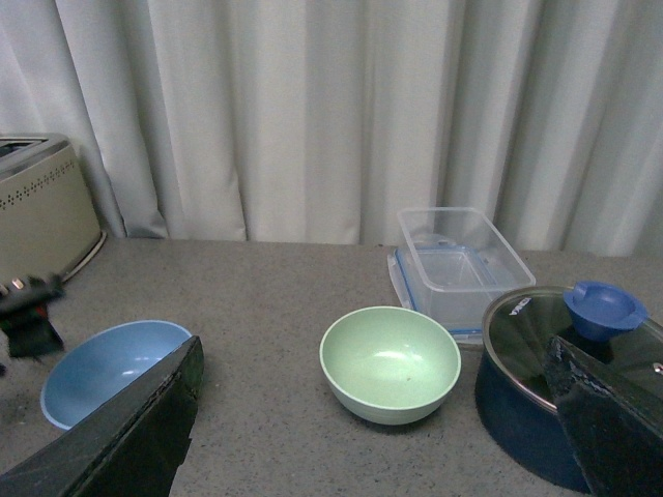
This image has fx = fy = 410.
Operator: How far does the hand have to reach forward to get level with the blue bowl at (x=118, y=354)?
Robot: In the pointing direction, the distance still to close between the jaws and the blue bowl at (x=118, y=354) is 0.241m.
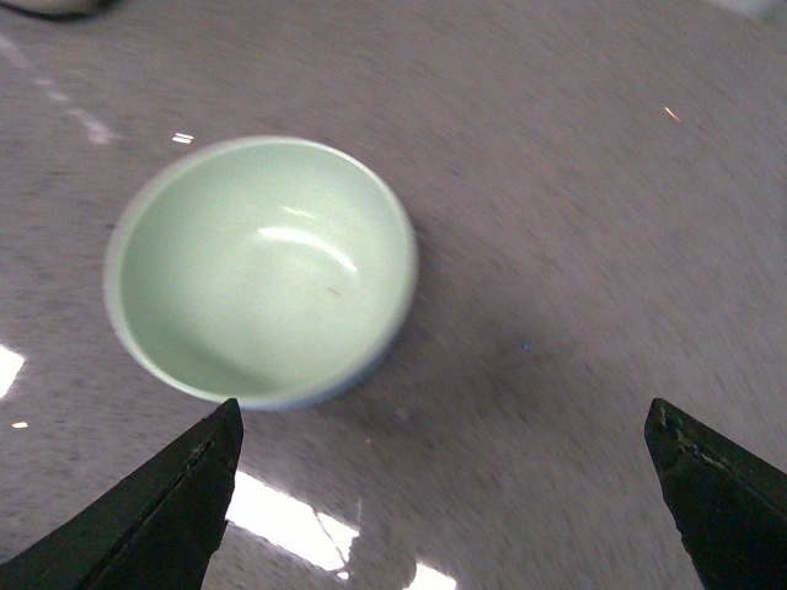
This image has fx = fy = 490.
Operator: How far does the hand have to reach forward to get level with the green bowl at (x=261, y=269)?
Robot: In the pointing direction, the distance still to close between the jaws and the green bowl at (x=261, y=269) is 0.167m.
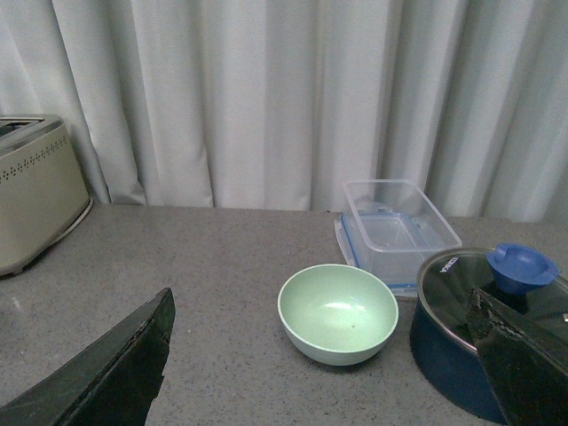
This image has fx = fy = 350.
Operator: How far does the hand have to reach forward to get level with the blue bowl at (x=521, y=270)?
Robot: In the pointing direction, the distance still to close between the jaws and the blue bowl at (x=521, y=270) is 0.181m.
